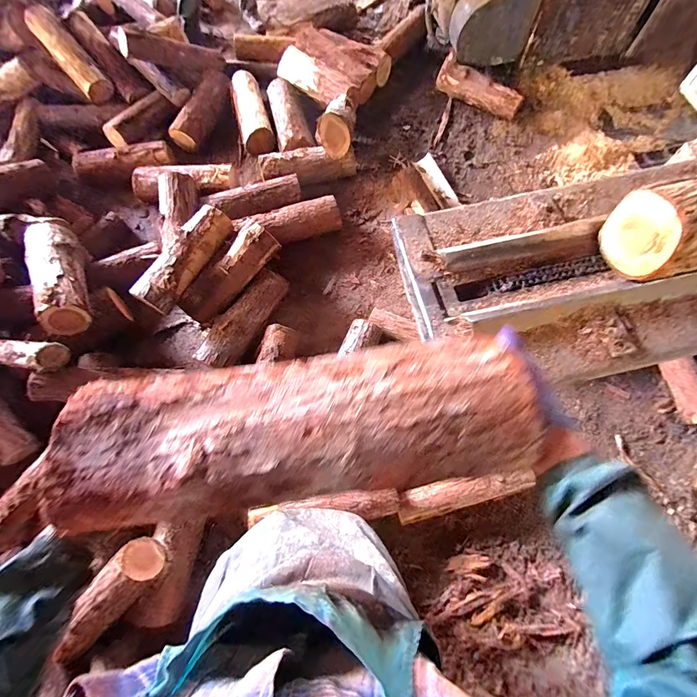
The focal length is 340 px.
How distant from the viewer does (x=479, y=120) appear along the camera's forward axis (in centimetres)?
196.7

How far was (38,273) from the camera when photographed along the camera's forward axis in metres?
1.28

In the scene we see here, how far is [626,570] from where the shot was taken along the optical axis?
0.884ft

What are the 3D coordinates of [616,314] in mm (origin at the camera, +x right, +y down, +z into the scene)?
(463, -59, 591)

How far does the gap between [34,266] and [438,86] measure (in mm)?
2212

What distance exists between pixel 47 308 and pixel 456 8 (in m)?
2.44

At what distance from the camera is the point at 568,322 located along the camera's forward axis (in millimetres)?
591

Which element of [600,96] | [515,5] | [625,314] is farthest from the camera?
[600,96]

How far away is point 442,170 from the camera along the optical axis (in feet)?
6.14

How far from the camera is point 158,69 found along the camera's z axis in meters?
1.89

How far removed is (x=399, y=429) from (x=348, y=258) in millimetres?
1455

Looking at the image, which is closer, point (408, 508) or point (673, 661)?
point (673, 661)

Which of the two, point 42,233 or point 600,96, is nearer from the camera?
point 42,233

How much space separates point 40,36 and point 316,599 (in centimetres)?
264.1

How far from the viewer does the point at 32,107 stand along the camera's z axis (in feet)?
5.77

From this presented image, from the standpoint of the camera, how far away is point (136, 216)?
176.2cm

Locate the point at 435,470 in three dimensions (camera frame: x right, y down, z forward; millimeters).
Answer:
(85, 120, 336)

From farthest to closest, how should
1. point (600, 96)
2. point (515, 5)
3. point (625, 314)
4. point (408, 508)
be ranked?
point (600, 96)
point (515, 5)
point (408, 508)
point (625, 314)

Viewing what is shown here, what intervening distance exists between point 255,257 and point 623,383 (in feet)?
5.35

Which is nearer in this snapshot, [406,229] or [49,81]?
[406,229]

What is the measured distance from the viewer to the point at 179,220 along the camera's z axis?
1.61 meters

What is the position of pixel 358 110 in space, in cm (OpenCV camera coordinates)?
(6.1, -136.2, 195.4)

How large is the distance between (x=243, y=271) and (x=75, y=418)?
118.3cm
